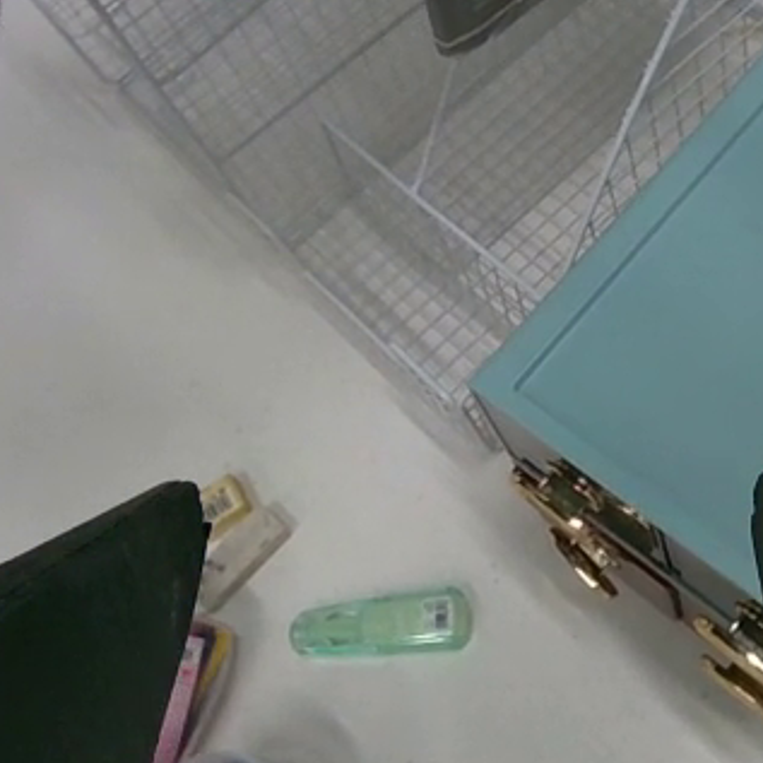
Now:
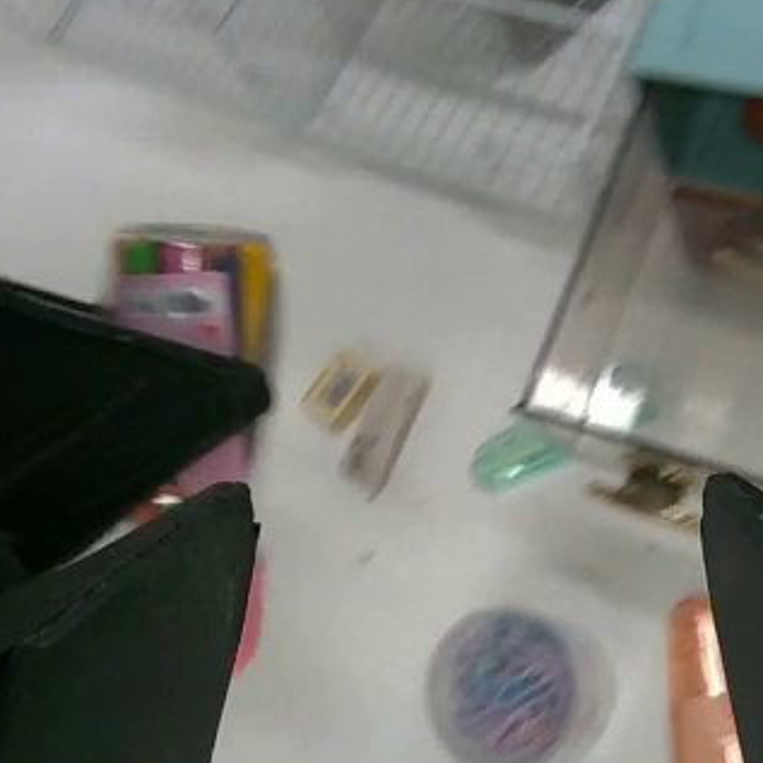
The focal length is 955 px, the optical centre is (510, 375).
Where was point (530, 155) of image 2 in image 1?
[458, 357]
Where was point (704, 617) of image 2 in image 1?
out of view
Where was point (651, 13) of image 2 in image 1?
[504, 344]
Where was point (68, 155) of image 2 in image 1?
[91, 194]
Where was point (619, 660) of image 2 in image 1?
out of view
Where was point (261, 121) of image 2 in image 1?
[255, 230]
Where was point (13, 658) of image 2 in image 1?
on the gripper
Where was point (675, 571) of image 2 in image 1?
out of view
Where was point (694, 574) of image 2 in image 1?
out of view
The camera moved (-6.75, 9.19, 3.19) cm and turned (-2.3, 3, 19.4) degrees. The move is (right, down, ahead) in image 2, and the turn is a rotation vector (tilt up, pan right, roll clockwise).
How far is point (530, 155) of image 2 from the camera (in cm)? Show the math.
Same point in image 1: (458, 357)
Lens distortion: small
Without the rotation = (458, 357) rotated by (2.3, -3, -19.4) degrees = (399, 346)
Shift in y = 346 - 155 = 191 px
Pixels from centre = 346 - 375 = -29 px
Depth = (focal length × move down - pixels from centre × move ahead) / shift = (955 × 9.19 - (-29) × 3.19) / 191 = (8776.45 - (-92.51)) / 191 = 8868.96 / 191 = 46.4 cm
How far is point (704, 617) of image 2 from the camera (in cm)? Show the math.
Same point in image 1: out of view, so can't triangulate
Depth by eye ≈ 36.6 cm
